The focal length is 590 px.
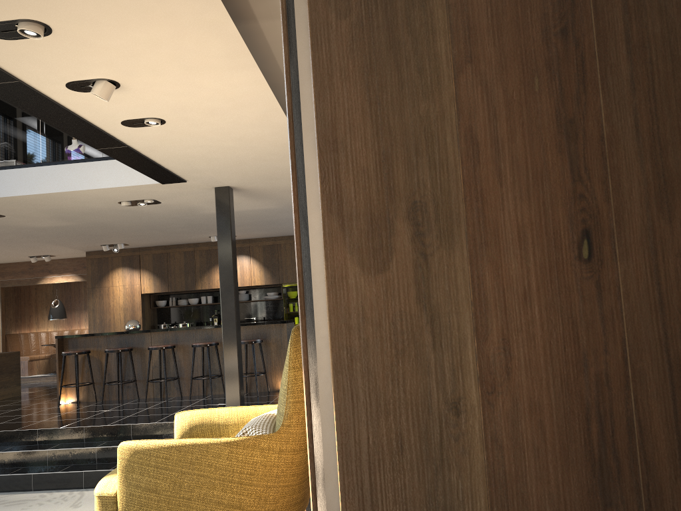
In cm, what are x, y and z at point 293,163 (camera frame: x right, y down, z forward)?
(-10, -22, 129)

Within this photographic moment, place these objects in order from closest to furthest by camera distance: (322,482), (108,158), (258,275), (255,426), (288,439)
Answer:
1. (322,482)
2. (288,439)
3. (255,426)
4. (108,158)
5. (258,275)

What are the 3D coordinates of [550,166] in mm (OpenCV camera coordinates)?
(437, -202, 1228)

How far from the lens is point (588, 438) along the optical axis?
118 centimetres

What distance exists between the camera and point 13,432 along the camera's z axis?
6.87 m

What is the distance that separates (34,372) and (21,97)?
1119 centimetres

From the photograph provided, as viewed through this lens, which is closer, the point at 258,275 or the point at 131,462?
the point at 131,462

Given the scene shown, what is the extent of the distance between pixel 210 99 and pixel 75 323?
39.0ft

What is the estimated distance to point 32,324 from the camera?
14.0 m

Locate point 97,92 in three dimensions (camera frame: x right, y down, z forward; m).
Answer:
(-1.54, -1.08, 3.75)

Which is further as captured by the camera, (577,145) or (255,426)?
(255,426)

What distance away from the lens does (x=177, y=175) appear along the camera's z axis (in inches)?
249

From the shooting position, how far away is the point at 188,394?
29.2ft

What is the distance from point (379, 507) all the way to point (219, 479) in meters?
1.26

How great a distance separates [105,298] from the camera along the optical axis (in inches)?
477

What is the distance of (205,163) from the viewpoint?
5.91 m

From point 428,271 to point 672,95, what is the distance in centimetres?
62

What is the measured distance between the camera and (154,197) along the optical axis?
7357 mm

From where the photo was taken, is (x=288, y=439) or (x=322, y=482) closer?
(x=322, y=482)

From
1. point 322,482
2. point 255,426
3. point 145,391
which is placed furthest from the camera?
point 145,391

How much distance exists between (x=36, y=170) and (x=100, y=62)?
12.8 ft

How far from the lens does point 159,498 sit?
2305mm

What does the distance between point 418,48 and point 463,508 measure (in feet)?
3.17
